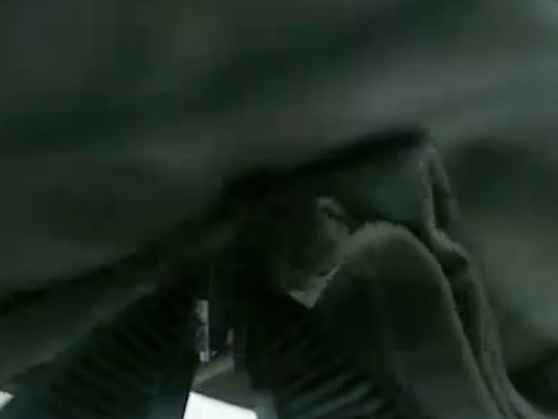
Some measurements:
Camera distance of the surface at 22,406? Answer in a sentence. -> From where the picture was taken, the surface at 22,406 is about 0.087 m away.
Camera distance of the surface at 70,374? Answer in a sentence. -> From where the picture was taken, the surface at 70,374 is about 0.094 m away.
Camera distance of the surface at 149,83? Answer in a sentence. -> From where the picture was taken, the surface at 149,83 is about 0.129 m away.
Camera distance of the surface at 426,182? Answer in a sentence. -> From where the picture was taken, the surface at 426,182 is about 0.138 m away.
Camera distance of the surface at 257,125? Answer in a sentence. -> From where the picture was taken, the surface at 257,125 is about 0.134 m away.
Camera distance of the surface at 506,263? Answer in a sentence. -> From where the picture was taken, the surface at 506,263 is about 0.151 m away.
